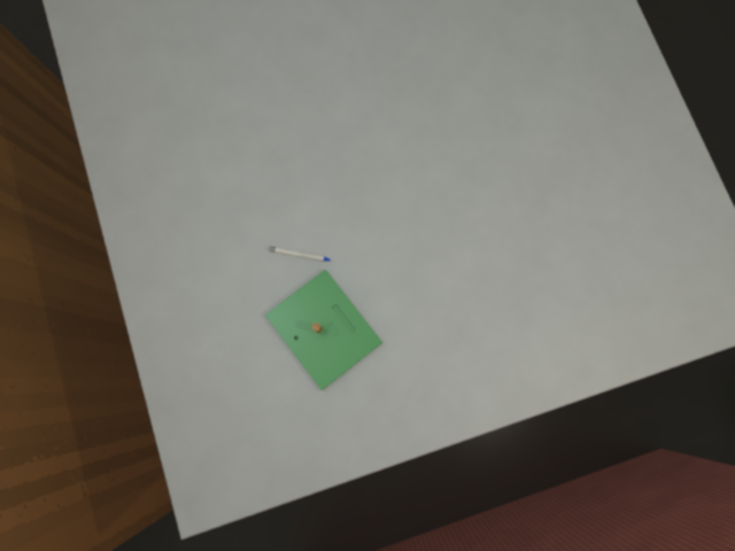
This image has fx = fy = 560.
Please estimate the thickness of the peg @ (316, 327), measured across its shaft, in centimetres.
1.2 cm
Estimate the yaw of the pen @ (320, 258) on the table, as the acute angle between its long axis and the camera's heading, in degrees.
78 deg
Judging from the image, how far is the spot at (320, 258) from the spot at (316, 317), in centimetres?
9.5 cm
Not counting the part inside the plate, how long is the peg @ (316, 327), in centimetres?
3.2 cm
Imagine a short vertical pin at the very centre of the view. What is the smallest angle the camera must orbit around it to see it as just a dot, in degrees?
10 deg
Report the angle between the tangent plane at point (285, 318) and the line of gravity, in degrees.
90 deg
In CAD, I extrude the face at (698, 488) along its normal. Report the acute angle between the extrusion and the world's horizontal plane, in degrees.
0 deg
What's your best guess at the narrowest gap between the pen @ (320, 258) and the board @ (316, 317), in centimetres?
1.4 cm
